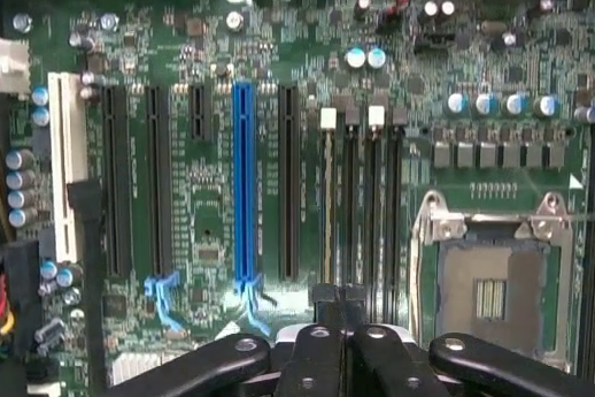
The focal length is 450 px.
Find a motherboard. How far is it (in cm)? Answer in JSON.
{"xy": [280, 145], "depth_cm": 20.7}
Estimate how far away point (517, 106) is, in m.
0.200
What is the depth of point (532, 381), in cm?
8.7
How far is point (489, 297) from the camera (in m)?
0.215
